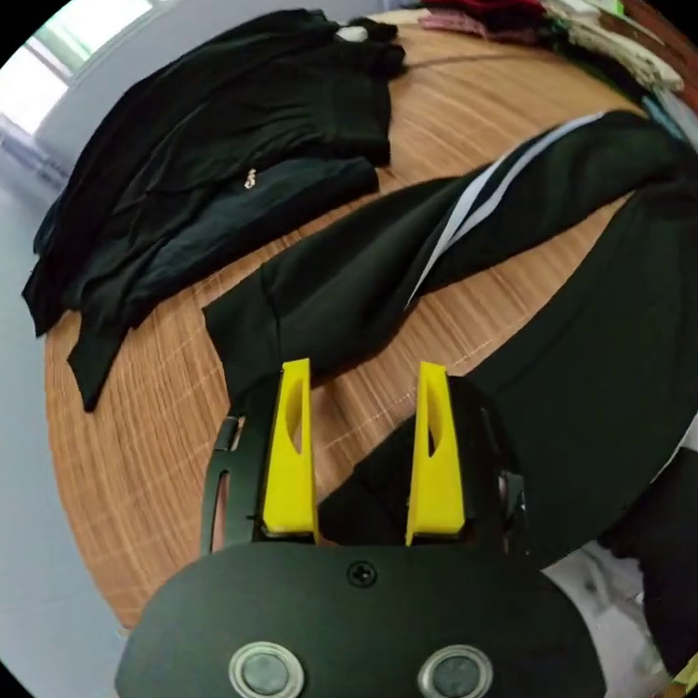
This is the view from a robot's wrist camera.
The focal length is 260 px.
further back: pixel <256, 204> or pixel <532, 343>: Pixel <256, 204>
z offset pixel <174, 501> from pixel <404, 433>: 0.055 metres
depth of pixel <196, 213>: 0.331 metres
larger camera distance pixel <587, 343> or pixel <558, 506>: Pixel <587, 343>
